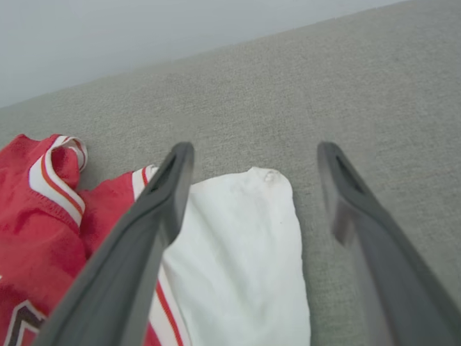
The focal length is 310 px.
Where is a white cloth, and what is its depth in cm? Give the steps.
Position in the image: (231, 259)
Edge pixels: (168, 279), (301, 264)
Size in pixels = √((301 - 168)² + (279 - 264)²) = 134 px
Real size ≈ 8.1 cm
Distance = focal length × real size / size in pixels = 310 × 8.1 / 134 = 18.7 cm
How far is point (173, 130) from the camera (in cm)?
29.0
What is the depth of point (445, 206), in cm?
18.7
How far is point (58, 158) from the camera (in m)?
0.26
